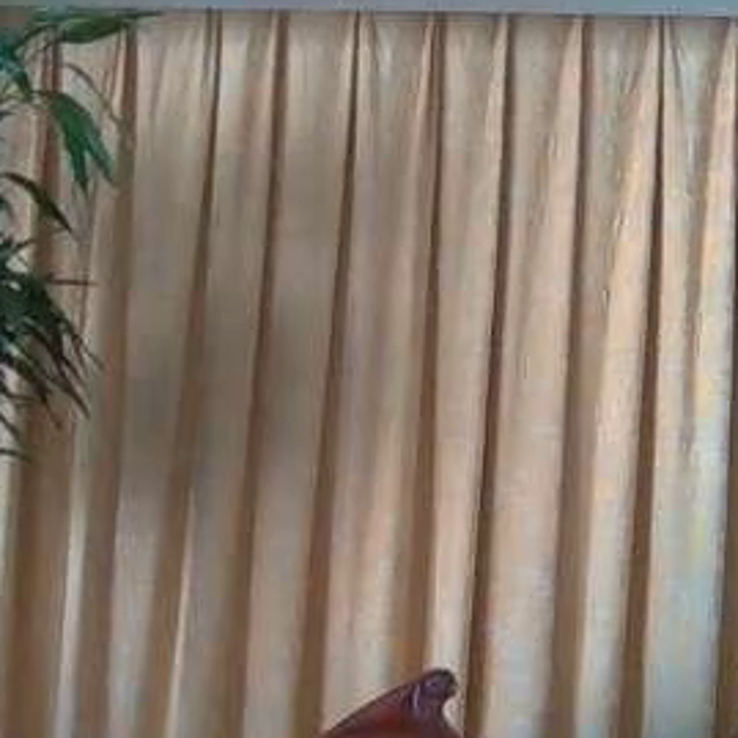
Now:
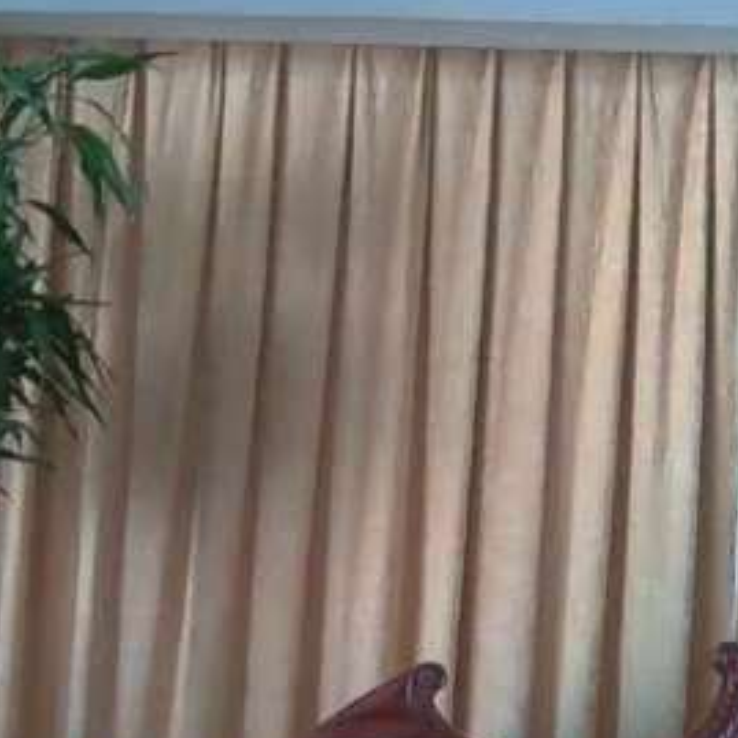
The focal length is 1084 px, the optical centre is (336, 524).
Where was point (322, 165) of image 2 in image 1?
[323, 140]
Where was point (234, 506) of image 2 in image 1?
[231, 502]
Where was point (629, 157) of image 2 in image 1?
[651, 128]
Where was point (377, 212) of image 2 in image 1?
[382, 189]
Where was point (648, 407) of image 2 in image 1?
[673, 394]
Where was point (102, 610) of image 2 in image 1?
[92, 613]
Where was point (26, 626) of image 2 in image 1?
[11, 631]
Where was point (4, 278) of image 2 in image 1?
out of view
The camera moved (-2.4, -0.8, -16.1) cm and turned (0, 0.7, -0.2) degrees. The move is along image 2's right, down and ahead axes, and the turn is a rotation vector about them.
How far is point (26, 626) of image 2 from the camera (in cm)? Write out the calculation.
In image 1: (11, 631)
Lens distortion: small
With the camera's turn undone = (11, 631) rotated by (0, -0.7, 0.2) degrees = (-4, 630)
Disparity in x = -4 - 26 = -30 px
Pixels from centre = -4 - 336 = -340 px
Depth = (focal length * move right - pixels from centre * move ahead) / disparity = (1084 * (-2.4) - (-340) * (-16.1)) / (-30) = (-2601.6 - 5474) / (-30) = -8075.6 / (-30) = 269.2 cm
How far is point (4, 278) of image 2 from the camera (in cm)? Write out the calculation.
In image 1: out of view, so can't triangulate
Depth by eye ~ 203.7 cm
